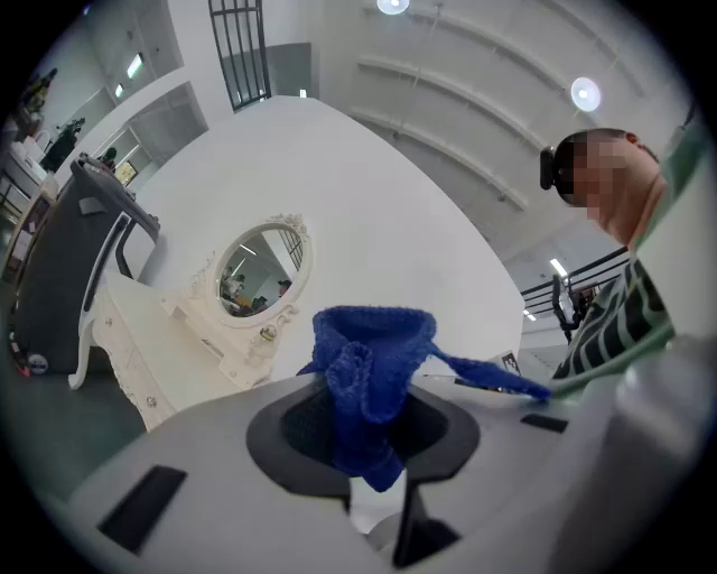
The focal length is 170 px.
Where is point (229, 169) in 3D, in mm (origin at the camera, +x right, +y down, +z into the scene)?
(-1182, -1084, 1156)

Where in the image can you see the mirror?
(260, 269)

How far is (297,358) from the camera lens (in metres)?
0.75

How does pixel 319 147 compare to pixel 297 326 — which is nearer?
pixel 297 326

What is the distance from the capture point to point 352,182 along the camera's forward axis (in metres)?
1.22

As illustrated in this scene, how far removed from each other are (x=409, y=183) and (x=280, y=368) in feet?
5.41

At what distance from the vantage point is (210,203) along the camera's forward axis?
3.281 feet

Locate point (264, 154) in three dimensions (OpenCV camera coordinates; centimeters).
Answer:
(-88.8, -128.3, 126.7)

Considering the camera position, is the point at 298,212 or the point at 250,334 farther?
the point at 298,212

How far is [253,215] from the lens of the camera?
0.99m

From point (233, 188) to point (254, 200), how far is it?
0.30 meters

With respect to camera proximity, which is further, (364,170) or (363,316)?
(364,170)

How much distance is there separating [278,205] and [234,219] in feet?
1.04

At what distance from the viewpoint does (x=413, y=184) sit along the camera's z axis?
132.3 cm

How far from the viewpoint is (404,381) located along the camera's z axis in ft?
0.27

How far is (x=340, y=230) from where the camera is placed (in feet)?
3.40

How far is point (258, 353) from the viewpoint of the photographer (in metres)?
0.68

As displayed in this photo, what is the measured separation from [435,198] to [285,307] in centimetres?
143.0
